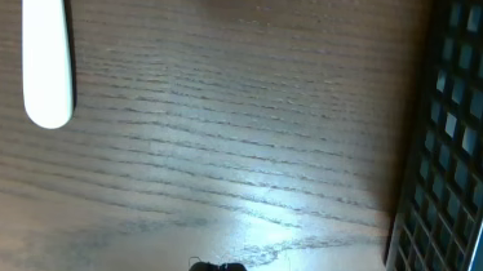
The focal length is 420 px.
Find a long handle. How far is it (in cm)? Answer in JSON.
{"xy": [47, 62], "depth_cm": 18.3}
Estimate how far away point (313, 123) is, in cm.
19.3
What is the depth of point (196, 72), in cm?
18.7
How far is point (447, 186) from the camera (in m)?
0.14
